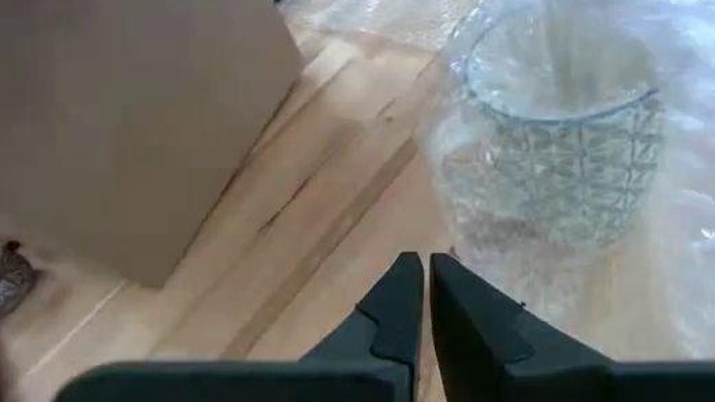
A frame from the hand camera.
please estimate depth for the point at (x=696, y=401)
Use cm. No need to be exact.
3 cm.
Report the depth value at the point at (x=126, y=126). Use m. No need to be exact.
0.31 m.
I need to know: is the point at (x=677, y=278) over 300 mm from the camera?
No.
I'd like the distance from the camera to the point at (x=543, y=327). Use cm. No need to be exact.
7 cm.
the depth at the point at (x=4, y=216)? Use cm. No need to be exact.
26 cm.
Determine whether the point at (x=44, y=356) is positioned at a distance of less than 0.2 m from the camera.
No.
